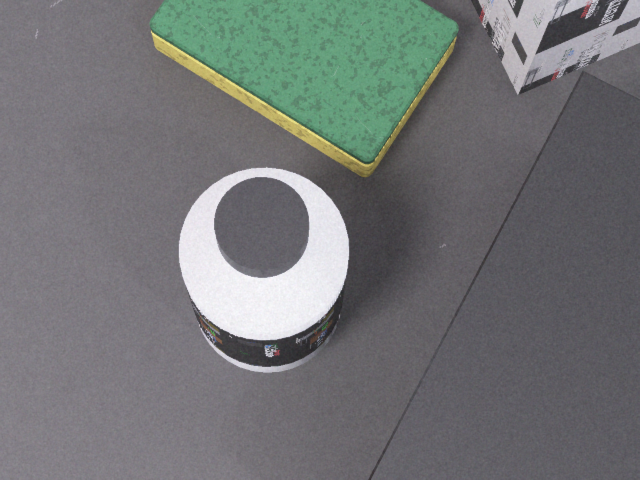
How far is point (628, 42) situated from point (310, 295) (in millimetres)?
196

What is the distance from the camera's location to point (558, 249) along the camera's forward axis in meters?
0.557

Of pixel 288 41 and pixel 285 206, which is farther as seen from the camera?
pixel 288 41

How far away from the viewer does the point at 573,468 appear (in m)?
0.541

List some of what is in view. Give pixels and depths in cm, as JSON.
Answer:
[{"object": "bottle", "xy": [265, 268], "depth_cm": 52.3}]

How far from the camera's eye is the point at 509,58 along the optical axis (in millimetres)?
659

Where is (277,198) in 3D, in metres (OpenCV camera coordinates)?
(-0.013, -0.013, 0.528)

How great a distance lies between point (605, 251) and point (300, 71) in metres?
0.151

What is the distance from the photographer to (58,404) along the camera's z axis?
0.641 metres

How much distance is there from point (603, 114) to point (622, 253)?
4.8 cm

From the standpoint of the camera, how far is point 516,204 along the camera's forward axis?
22.06 inches

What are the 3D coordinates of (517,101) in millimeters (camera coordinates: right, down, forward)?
(79, -55, 671)

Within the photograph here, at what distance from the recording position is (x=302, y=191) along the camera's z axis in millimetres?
558

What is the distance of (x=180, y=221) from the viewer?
0.658 meters

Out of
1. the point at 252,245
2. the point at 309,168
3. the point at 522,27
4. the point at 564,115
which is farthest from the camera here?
the point at 309,168

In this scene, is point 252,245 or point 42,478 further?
point 42,478

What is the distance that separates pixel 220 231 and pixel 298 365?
0.431 ft

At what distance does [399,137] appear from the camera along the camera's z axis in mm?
667
